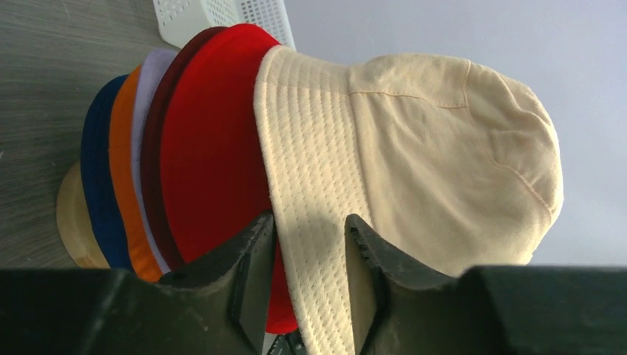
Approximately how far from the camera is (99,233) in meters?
0.24

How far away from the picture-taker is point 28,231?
259mm

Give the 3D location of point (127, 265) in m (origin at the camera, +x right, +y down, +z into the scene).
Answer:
(-0.139, 0.064, 0.238)

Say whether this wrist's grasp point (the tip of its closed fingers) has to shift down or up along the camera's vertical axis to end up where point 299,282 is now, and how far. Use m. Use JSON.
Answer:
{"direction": "down", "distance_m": 0.028}

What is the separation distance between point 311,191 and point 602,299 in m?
0.13

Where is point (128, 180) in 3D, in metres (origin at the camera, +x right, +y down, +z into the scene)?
(-0.130, 0.001, 0.222)

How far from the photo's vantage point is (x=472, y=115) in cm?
20.2

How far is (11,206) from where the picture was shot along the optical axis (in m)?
0.25

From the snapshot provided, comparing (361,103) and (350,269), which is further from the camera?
(361,103)

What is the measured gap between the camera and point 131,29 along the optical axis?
1.363 feet

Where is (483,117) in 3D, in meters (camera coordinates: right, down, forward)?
(0.108, -0.039, 0.201)

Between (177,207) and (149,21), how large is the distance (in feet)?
1.24

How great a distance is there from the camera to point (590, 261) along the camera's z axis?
0.81 m

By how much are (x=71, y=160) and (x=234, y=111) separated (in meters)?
0.21

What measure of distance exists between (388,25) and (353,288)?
81.6 centimetres

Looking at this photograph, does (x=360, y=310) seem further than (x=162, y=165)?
No

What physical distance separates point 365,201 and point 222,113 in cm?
10.5

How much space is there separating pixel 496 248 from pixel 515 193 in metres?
0.04

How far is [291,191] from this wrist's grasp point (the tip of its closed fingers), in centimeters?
1.5

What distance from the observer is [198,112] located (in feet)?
0.65

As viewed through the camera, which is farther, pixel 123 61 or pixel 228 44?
pixel 123 61

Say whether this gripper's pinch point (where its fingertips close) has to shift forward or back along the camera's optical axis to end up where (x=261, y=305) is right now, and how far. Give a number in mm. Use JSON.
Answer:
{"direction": "back", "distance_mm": 46}

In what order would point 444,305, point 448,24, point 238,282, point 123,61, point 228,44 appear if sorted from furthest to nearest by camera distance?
point 448,24 → point 123,61 → point 228,44 → point 238,282 → point 444,305

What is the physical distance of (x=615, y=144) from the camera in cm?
73.1

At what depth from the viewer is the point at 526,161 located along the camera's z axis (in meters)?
0.19

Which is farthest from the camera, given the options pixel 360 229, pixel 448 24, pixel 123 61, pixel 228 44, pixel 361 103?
pixel 448 24

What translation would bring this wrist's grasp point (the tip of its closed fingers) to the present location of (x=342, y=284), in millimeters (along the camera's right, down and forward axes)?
(17, 33, 4)
